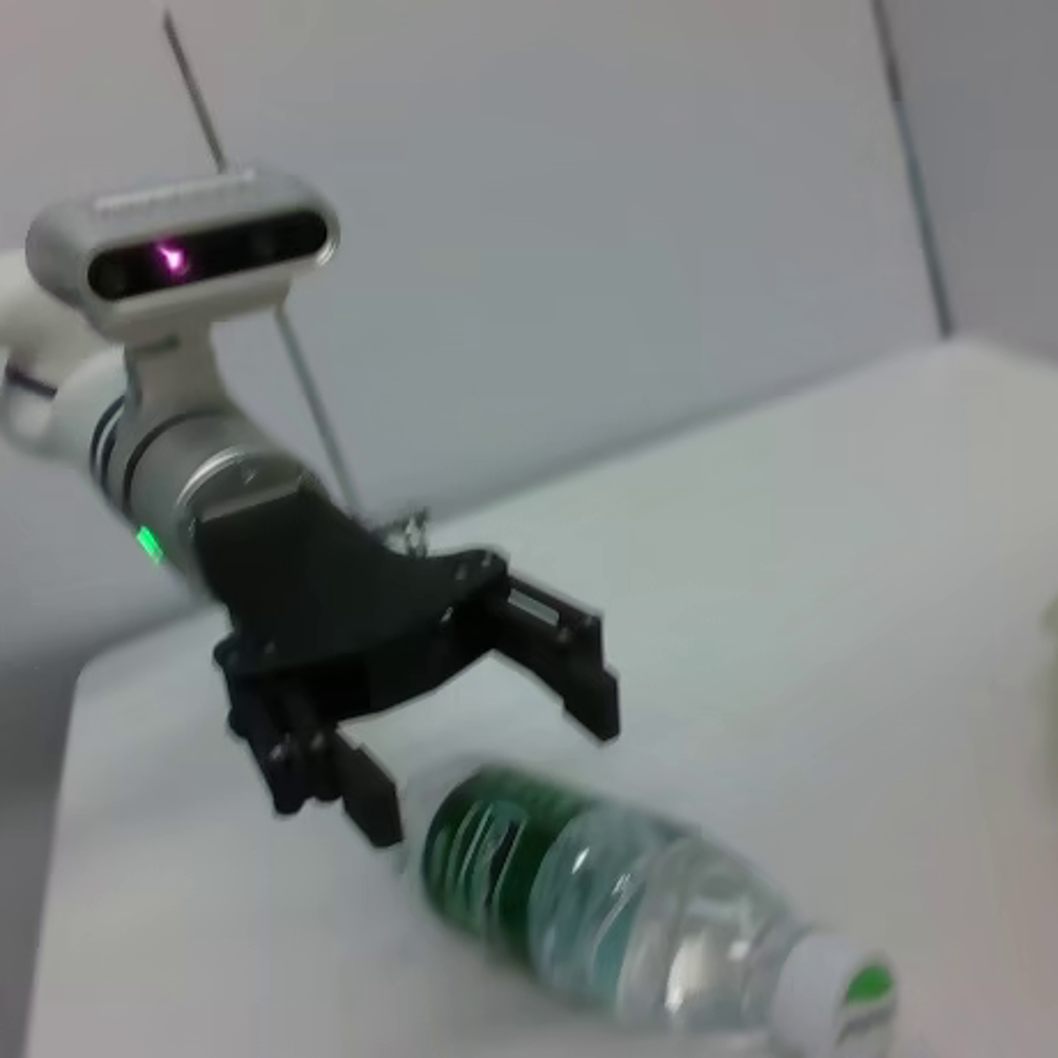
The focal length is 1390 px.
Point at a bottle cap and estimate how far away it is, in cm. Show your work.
Pixel: (836, 994)
Opposite edges: (776, 994), (895, 994)
Size in pixels = 895 − 776 = 119 px
True size ≈ 3.0 cm
Depth = focal length × true size / size in pixels = 1390 × 3.0 / 119 = 35.0 cm
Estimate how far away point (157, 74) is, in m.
0.79
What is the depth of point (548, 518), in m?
0.82
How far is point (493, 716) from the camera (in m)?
0.62
